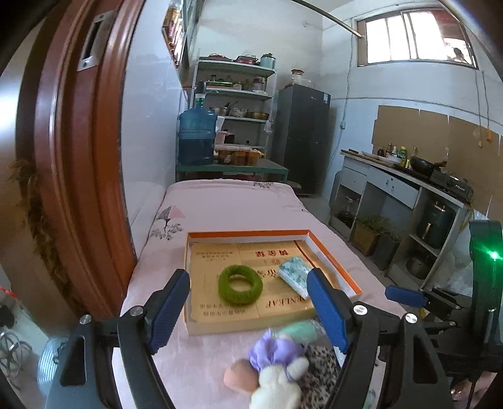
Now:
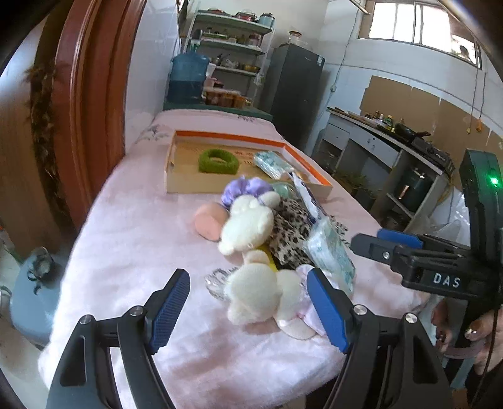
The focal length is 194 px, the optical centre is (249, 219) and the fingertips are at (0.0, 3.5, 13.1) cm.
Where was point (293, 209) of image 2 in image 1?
[321, 365]
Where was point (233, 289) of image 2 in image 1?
out of view
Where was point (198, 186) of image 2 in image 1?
[221, 329]
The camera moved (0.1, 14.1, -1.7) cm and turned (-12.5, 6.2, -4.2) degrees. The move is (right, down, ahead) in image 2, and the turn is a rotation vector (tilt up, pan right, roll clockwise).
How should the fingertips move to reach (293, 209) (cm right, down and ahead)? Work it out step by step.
Match in image 1: (321, 365)
Lens distortion: too large to triangulate
Estimated depth: about 21.9 cm
Right of the camera: about 5.1 cm
Down from the camera: about -1.2 cm
From the fingertips = (right, down, depth) - fingertips = (5.1, -1.2, 21.9) - (0.0, 3.5, 13.1) = (5.1, -4.7, 8.8) cm
If I closed now, would that point be between the fingertips? no
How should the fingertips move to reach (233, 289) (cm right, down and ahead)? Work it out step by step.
Match in image 1: out of view, so can't triangulate
Estimated depth: about 12.8 cm
Right of the camera: about -1.1 cm
Down from the camera: about 4.8 cm
From the fingertips = (right, down, depth) - fingertips = (-1.1, 4.8, 12.8) - (0.0, 3.5, 13.1) = (-1.1, 1.3, -0.3) cm
If I closed now, would that point be between the fingertips? maybe
